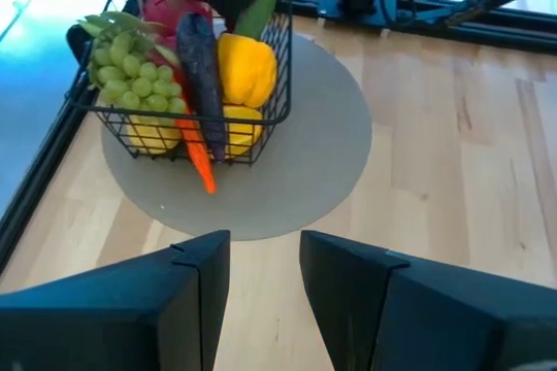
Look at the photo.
Operator: Placing a thin print of this photo face up on a lightbox and looking down, which side would the carrot appear on: right or left?
Robot: Left
Operator: Suppose the carrot gets nudged to the right in the picture; would it end up more centred?
Robot: Yes
Operator: Compared with the carrot, does the pepper near x=247, y=57 have more room between it and the photo's top edge?
Robot: No
